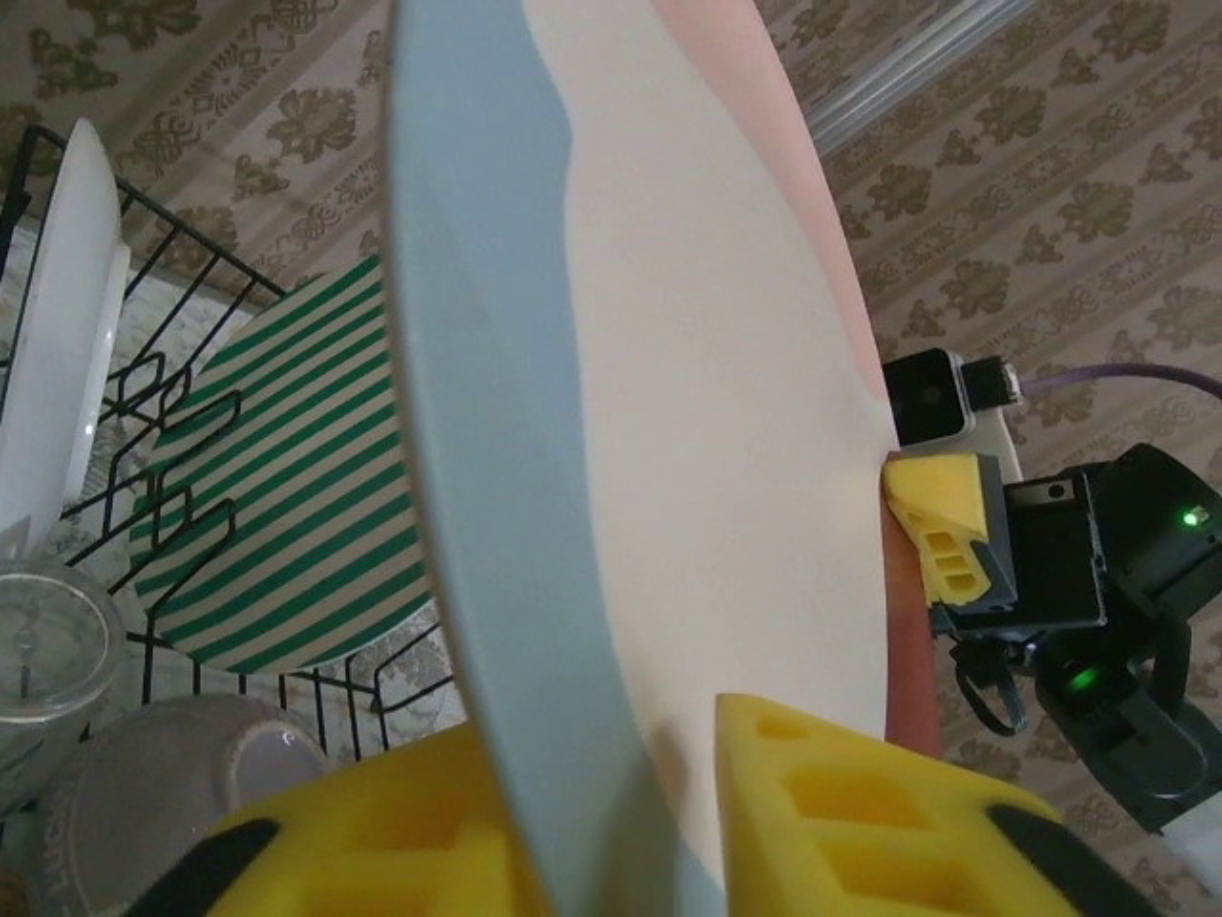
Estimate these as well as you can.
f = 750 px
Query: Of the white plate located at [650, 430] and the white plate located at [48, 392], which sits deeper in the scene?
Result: I'd go with the white plate located at [48, 392].
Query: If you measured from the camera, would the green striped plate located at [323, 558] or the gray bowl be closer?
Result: The nearer one is the gray bowl.
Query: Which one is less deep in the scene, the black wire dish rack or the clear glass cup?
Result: The clear glass cup, I think.
